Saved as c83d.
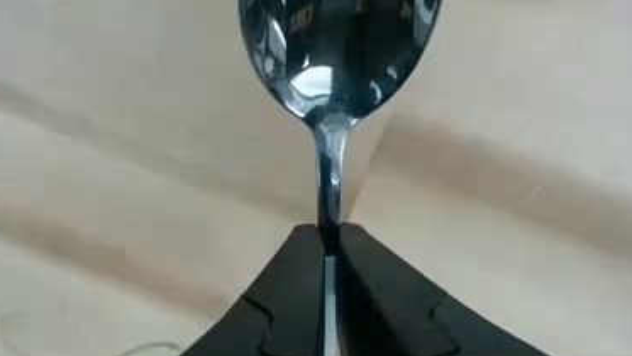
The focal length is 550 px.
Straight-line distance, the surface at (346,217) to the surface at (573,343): 8 centimetres.
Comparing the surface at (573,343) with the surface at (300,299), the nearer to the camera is the surface at (300,299).
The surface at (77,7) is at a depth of 17 centimetres.
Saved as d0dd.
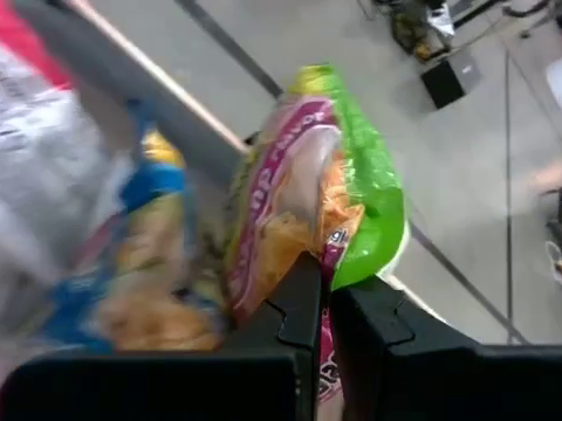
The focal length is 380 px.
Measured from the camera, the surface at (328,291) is 9 centimetres away.
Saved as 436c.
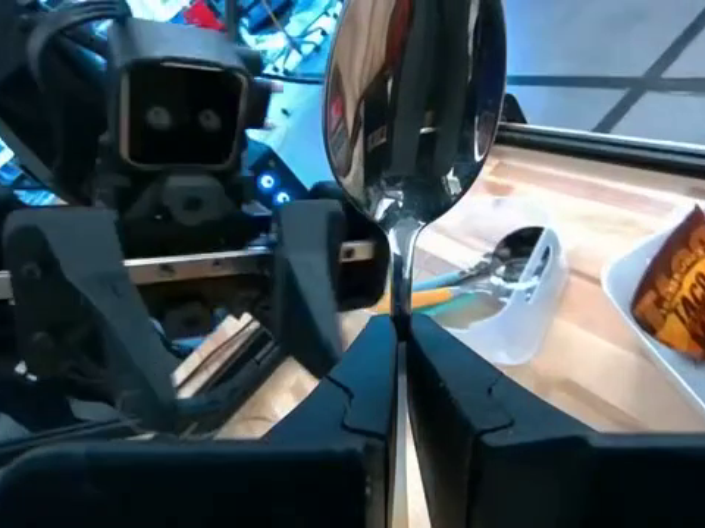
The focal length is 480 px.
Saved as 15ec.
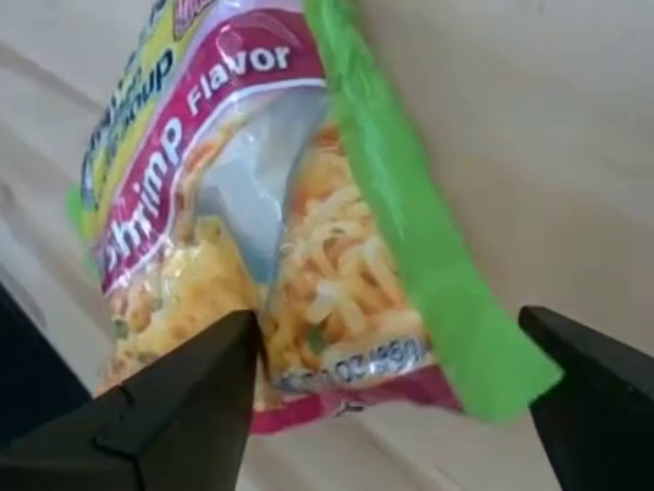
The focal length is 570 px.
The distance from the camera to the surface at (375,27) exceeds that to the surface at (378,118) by 3 centimetres.
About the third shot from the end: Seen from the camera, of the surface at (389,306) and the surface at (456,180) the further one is the surface at (456,180).
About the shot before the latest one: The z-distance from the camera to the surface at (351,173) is 11 centimetres.
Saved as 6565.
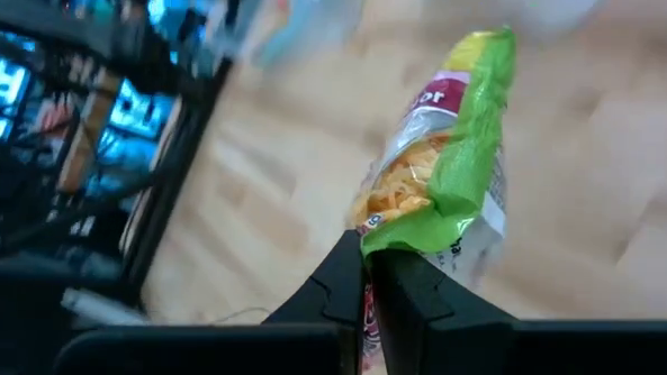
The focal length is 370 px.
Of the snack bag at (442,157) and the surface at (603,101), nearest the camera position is the snack bag at (442,157).
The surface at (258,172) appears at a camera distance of 47 centimetres.
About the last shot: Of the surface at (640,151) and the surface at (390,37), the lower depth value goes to the surface at (640,151).
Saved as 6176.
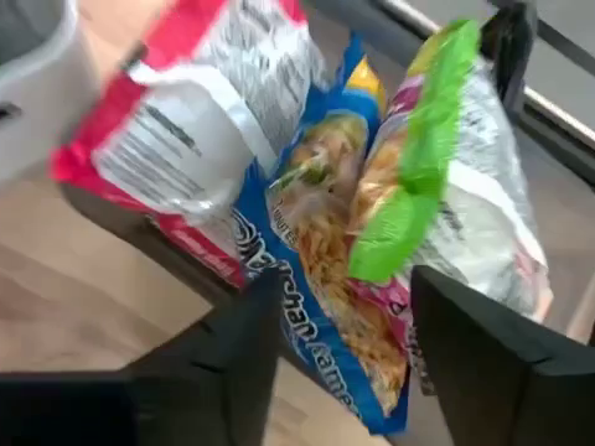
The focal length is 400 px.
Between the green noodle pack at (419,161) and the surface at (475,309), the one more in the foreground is the surface at (475,309).
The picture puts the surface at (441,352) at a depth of 9 centimetres.
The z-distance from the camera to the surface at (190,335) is 7 centimetres.
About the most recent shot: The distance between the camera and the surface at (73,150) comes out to 13 centimetres.
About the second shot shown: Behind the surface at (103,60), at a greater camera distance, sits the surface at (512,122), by 277 centimetres.
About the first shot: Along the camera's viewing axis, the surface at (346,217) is 18 centimetres out.
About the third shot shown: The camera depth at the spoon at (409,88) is 10 centimetres.
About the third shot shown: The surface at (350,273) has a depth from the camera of 23 centimetres.
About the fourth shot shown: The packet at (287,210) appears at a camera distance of 10 centimetres.
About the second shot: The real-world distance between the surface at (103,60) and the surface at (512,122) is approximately 347 centimetres.
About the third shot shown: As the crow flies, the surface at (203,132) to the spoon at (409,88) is 11 centimetres.
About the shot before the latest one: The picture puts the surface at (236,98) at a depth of 56 centimetres.
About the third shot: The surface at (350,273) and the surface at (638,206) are 36 centimetres apart.
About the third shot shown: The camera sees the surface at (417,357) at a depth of 9 centimetres.
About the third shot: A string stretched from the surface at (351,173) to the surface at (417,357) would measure 4 centimetres.
